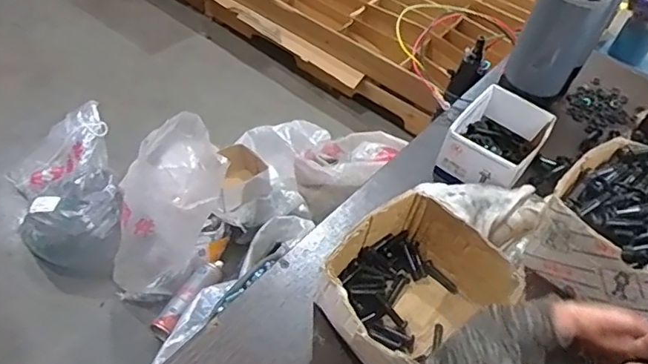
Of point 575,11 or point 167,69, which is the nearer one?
point 575,11

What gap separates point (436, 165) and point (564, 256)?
9.15 inches

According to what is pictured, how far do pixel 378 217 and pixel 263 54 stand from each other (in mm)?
1370

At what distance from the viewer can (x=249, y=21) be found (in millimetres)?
1759

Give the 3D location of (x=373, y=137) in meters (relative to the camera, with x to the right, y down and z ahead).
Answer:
(0.083, -0.075, 0.902)

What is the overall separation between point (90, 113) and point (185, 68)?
0.62 metres

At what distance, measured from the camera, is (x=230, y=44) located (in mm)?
1810

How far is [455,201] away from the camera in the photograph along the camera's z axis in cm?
55.9

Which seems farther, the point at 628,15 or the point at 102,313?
the point at 628,15

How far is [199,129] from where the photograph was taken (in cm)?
119.1

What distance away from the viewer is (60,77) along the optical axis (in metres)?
1.44

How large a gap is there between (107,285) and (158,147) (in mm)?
316

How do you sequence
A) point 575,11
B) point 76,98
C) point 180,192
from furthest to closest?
point 76,98
point 180,192
point 575,11

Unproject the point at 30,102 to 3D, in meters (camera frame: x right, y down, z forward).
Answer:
(-0.780, -0.211, 1.415)

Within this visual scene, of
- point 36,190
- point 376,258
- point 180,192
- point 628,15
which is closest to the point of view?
point 376,258

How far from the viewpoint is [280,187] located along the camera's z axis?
1.33 metres

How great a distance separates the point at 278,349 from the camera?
47.3 centimetres

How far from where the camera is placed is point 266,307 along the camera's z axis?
1.621 feet

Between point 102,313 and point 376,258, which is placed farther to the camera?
point 102,313

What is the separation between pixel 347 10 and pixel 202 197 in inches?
42.51

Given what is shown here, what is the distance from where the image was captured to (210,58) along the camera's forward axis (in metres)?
1.75

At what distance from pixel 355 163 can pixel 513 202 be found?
14.45 inches

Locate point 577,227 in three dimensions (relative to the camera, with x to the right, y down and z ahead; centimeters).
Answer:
(18.5, 3.3, 39.3)
